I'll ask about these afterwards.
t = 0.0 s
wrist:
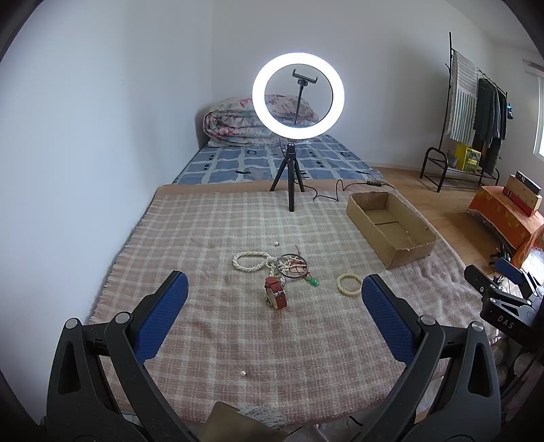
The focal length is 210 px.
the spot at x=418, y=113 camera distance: 164cm
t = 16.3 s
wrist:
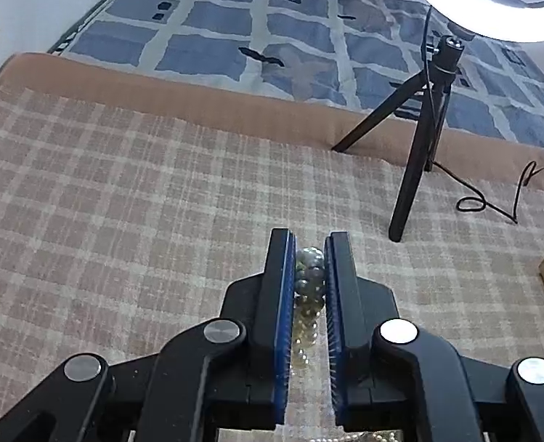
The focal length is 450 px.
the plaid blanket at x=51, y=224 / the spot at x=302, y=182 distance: 26cm
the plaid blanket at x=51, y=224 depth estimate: 36cm
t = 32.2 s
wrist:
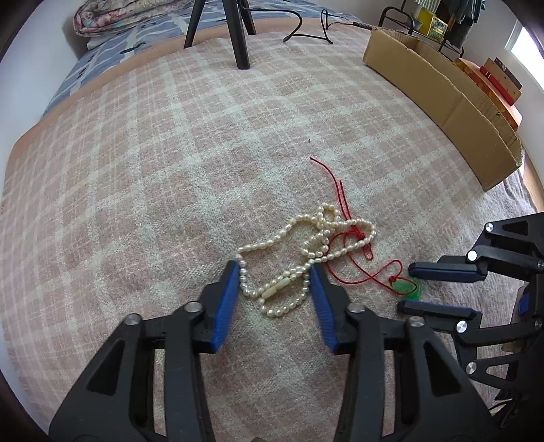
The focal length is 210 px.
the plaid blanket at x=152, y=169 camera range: 14cm
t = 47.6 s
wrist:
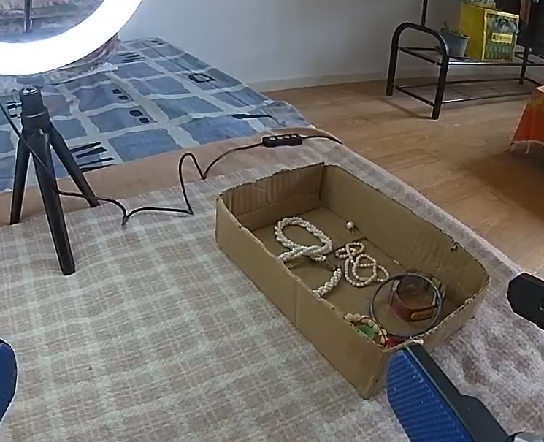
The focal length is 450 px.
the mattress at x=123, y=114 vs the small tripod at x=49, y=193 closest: the small tripod
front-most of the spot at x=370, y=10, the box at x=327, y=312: the box at x=327, y=312
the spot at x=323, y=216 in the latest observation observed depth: 56cm
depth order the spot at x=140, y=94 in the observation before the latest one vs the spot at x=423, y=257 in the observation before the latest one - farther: the spot at x=140, y=94 in the observation before the latest one
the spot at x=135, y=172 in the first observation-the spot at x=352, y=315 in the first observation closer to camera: the spot at x=352, y=315 in the first observation
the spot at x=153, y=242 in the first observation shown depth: 49cm
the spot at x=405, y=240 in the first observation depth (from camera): 50cm
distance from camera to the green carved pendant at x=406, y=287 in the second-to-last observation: 11cm
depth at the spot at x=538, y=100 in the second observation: 80cm
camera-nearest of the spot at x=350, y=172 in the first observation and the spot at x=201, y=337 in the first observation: the spot at x=201, y=337 in the first observation
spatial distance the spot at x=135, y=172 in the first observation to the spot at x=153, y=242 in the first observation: 24cm
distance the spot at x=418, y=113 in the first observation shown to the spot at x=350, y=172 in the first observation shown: 162cm
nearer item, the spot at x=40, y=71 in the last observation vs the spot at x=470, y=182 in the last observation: the spot at x=40, y=71 in the last observation
